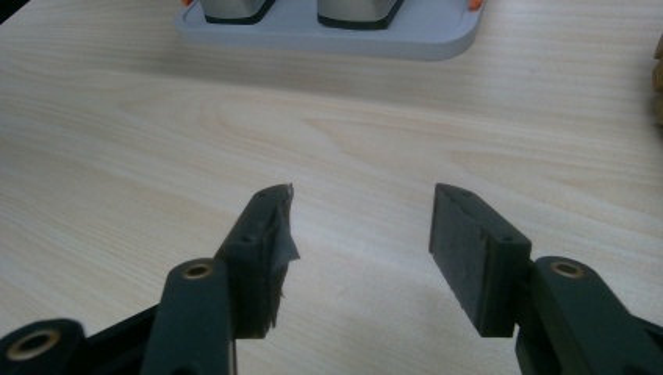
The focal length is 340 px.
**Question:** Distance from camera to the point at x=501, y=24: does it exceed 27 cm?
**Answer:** No.

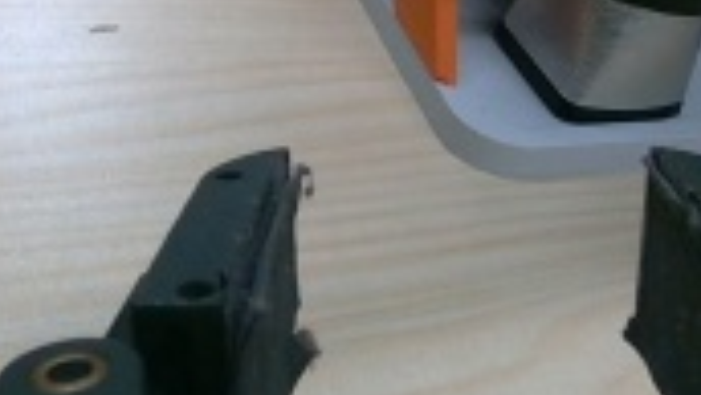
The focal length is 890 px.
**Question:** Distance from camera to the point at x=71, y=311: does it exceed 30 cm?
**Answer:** No.

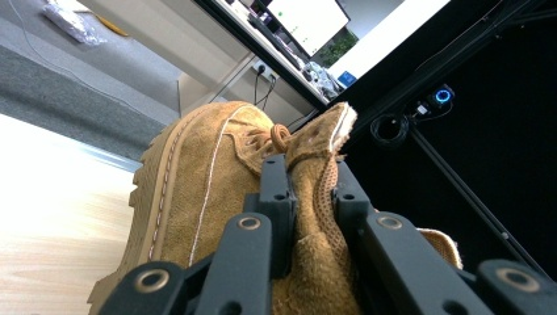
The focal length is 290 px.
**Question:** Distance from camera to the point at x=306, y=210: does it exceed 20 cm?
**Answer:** No.

